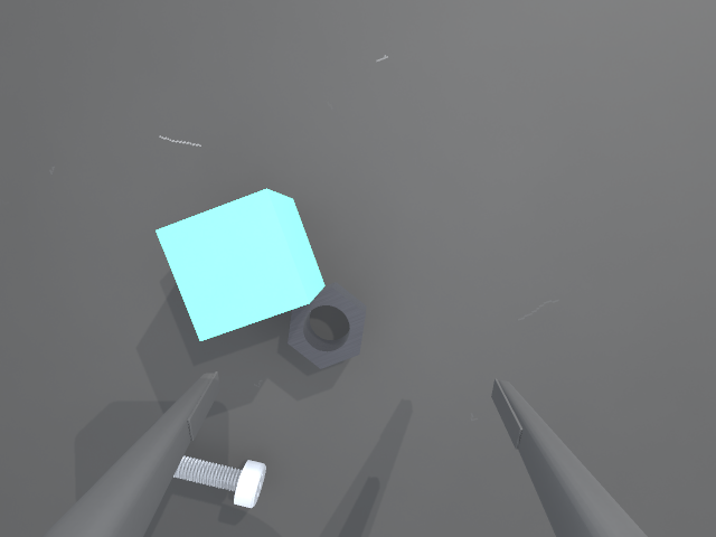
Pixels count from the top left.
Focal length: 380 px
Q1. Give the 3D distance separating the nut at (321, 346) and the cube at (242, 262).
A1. 4.6 centimeters

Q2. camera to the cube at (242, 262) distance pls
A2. 10.9 centimeters

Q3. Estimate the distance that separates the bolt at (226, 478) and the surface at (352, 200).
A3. 11.5 centimeters

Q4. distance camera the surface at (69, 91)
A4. 14.1 centimeters

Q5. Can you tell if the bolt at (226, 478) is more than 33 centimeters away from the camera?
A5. no

